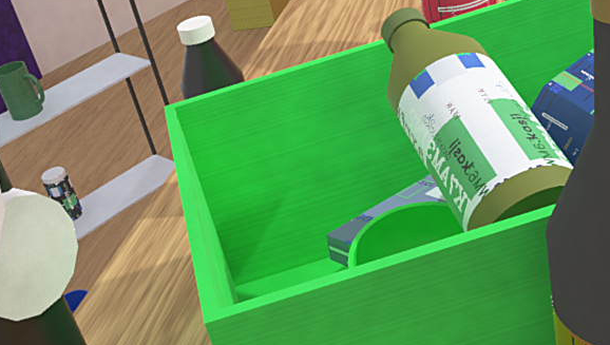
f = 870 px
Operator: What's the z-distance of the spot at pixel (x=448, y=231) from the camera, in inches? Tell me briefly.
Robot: About 21.0 inches.
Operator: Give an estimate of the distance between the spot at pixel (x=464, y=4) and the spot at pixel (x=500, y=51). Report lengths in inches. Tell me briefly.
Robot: 9.8 inches
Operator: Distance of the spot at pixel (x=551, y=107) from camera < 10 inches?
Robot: no
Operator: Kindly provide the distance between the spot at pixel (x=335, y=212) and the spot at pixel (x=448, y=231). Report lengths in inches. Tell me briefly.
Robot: roughly 6.7 inches
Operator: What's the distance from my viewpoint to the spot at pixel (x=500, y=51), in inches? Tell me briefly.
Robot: The depth is 25.8 inches.
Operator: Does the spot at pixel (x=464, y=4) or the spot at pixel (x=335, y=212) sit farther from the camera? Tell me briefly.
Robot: The spot at pixel (x=464, y=4) is further.
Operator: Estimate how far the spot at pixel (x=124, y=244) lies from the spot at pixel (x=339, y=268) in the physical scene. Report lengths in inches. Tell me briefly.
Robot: My estimate is 8.9 inches.
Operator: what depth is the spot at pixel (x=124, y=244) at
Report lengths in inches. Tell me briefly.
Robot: Roughly 31.6 inches from the viewpoint.
